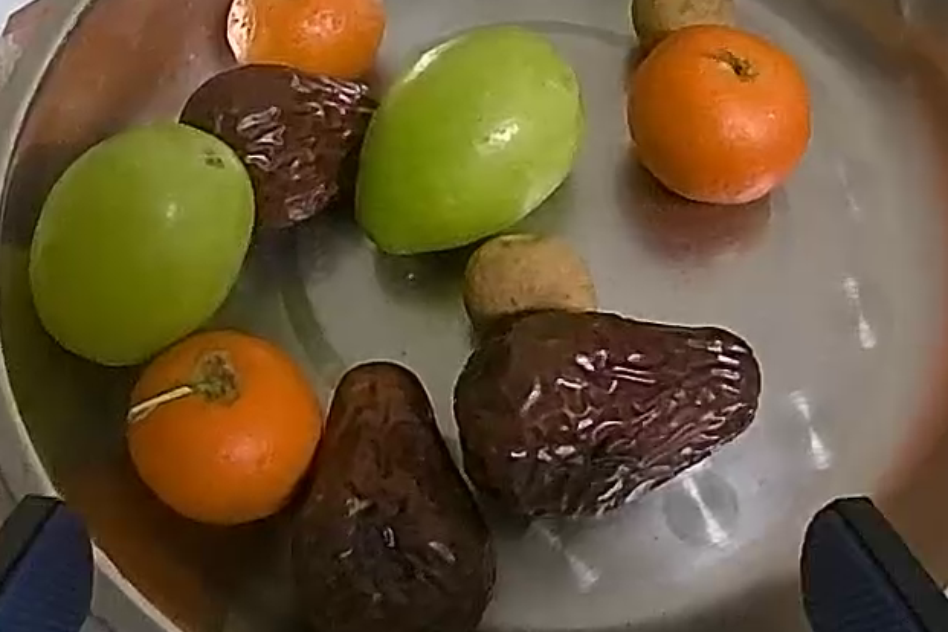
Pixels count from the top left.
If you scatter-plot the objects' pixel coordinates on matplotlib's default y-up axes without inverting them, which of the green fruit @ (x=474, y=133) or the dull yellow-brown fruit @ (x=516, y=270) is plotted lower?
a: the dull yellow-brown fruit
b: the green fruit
b: the green fruit
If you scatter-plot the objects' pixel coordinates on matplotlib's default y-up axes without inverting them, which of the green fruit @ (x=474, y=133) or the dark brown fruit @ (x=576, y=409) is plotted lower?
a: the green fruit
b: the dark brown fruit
a: the green fruit
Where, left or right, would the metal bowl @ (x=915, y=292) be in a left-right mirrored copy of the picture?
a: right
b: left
b: left
